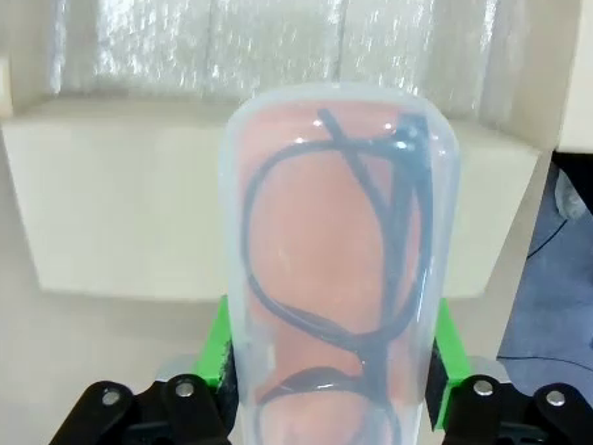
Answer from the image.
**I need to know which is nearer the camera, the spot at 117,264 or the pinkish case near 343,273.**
The pinkish case near 343,273

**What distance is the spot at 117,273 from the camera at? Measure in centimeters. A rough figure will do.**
Approx. 31 centimeters

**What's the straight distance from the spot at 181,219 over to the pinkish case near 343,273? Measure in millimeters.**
Approx. 195 millimeters

